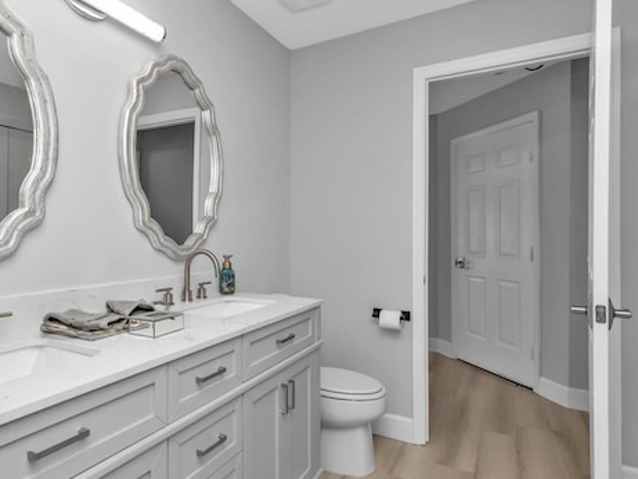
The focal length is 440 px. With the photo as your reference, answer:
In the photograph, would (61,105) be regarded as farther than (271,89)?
No

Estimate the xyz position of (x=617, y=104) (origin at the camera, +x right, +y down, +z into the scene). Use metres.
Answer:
(1.36, -0.62, 2.21)

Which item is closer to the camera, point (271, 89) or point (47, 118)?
point (47, 118)

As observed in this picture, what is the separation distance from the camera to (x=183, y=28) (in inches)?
78.2

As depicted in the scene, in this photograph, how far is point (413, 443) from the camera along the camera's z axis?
2.58m

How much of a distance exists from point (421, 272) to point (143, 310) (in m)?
1.63

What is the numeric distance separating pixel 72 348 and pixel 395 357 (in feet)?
6.41

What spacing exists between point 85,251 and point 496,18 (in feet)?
7.69

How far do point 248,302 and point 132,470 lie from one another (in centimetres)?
111

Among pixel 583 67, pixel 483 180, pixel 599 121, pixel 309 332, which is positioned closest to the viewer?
pixel 599 121

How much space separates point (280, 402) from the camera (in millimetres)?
1629

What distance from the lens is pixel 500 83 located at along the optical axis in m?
3.82

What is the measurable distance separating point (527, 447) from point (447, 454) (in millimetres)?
469

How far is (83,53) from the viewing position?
1490 millimetres

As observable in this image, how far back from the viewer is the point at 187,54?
6.59 ft

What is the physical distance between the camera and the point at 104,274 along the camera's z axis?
5.13ft

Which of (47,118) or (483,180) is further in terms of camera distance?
(483,180)

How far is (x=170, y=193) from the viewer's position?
189 cm

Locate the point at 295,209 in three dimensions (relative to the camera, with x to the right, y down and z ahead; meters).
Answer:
(-0.16, -0.20, 2.94)

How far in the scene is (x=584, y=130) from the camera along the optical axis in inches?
127

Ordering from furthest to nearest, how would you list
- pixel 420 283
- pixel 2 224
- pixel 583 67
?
pixel 583 67
pixel 420 283
pixel 2 224

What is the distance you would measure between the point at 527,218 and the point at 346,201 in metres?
1.65

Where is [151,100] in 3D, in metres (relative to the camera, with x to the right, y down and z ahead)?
(-0.69, -0.57, 1.77)
